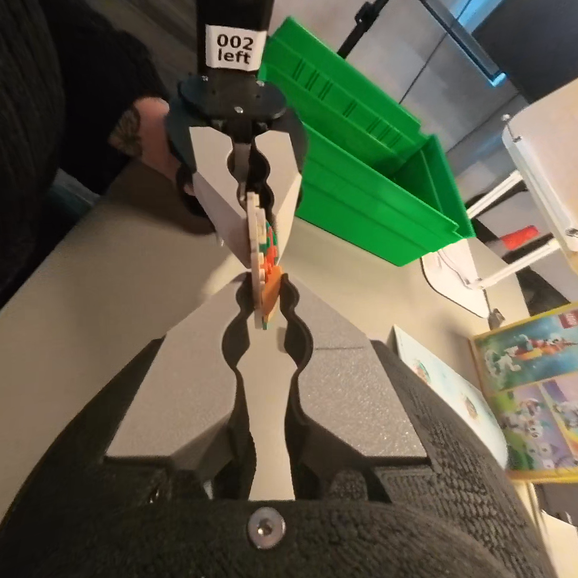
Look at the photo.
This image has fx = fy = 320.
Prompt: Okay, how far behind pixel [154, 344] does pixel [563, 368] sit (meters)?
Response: 0.302 m.

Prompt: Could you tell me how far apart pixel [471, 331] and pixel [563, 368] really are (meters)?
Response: 0.135 m.

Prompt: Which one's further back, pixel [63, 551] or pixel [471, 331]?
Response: Pixel [471, 331].

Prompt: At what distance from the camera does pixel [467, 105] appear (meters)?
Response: 2.516 m.

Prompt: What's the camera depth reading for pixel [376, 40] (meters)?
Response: 2.283 m.

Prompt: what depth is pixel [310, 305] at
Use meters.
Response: 0.112 m.

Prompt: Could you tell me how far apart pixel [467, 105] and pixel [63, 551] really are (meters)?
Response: 3.118 m.

